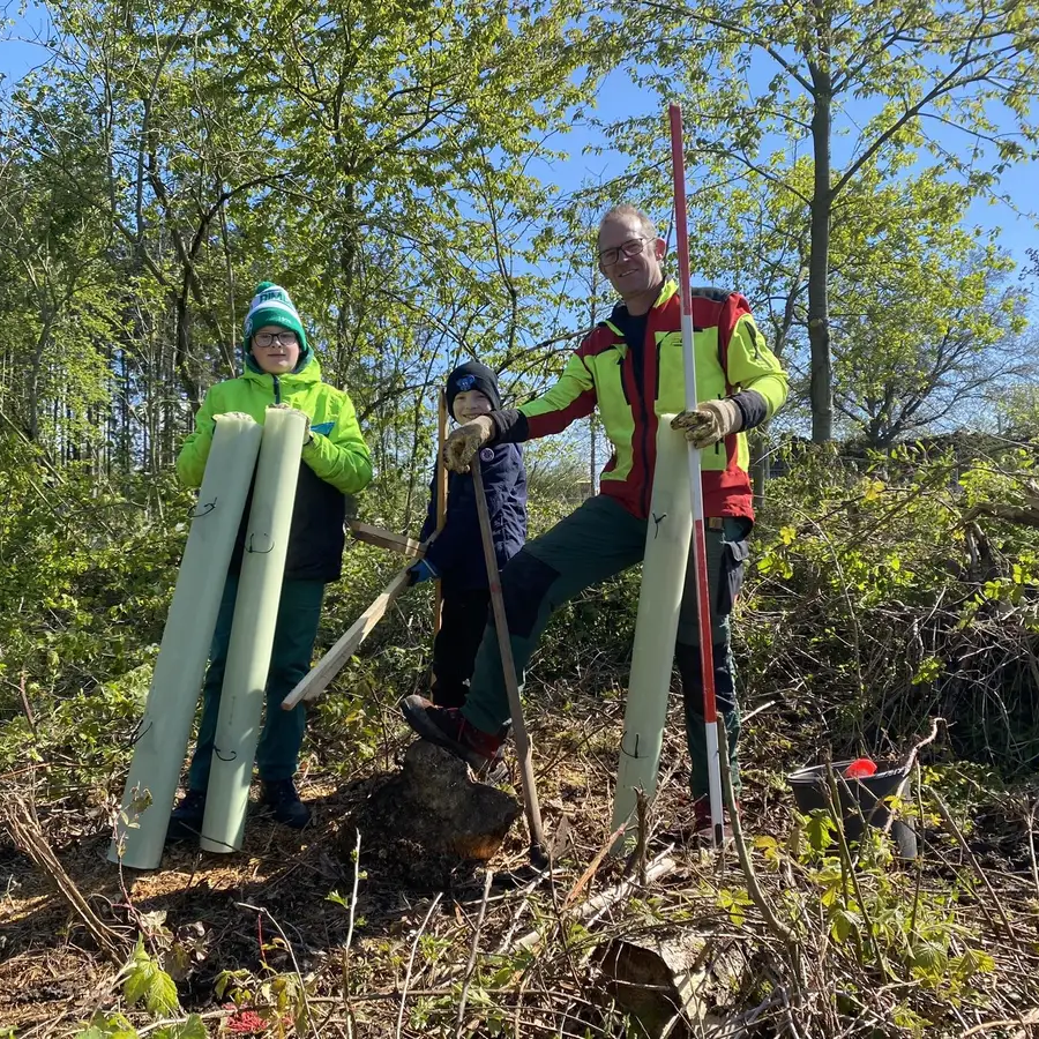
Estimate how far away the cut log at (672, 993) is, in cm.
194.9
